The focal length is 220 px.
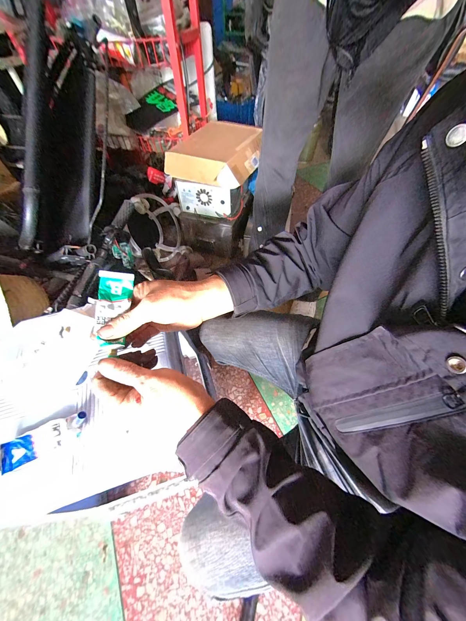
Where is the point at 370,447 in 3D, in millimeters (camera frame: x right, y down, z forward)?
(130, 129, 211)

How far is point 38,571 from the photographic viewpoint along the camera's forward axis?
0.529 metres

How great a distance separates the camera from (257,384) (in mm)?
768

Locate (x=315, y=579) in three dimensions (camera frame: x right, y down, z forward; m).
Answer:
(0.067, 0.218, 0.181)

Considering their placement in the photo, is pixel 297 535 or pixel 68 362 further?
pixel 68 362

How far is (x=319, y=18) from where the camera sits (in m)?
0.455

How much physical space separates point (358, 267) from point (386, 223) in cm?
4.6

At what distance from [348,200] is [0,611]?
1.069 meters

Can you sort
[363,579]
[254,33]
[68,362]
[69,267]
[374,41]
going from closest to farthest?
[363,579]
[68,362]
[374,41]
[69,267]
[254,33]

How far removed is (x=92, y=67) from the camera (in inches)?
25.24

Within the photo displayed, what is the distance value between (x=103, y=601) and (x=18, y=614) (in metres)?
0.185

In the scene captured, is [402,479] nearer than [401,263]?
Yes

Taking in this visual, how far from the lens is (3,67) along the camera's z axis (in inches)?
36.08

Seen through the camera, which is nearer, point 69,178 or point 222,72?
point 69,178

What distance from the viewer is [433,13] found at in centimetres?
38.9

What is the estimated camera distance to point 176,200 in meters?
1.151

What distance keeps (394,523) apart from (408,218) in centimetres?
27.6

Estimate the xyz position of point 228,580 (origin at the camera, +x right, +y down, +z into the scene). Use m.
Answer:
(-0.008, 0.417, 0.345)

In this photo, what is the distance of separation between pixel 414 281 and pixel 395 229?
5.9 centimetres

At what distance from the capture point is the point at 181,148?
35.59 inches

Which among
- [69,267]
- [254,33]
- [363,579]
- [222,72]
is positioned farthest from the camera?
[222,72]

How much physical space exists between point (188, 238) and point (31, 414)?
3.119 feet

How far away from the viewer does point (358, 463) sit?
0.221 metres
